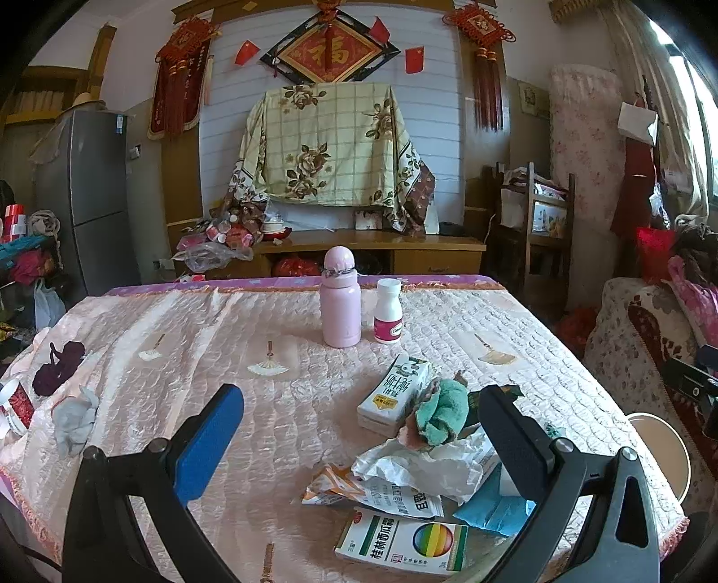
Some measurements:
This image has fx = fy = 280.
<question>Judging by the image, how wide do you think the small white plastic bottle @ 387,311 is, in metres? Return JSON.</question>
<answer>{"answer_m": 0.047}</answer>
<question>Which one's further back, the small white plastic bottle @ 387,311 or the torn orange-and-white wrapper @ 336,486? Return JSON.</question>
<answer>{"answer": "small white plastic bottle"}</answer>
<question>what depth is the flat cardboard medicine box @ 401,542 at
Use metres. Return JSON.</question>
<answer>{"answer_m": 0.159}</answer>
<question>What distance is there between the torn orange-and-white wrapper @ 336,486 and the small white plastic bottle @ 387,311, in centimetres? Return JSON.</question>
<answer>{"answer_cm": 30.9}</answer>
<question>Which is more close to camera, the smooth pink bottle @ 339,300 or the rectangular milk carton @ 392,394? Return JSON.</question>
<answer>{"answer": "rectangular milk carton"}</answer>
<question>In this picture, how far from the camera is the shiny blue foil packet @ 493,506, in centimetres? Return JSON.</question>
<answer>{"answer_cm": 18.4}</answer>
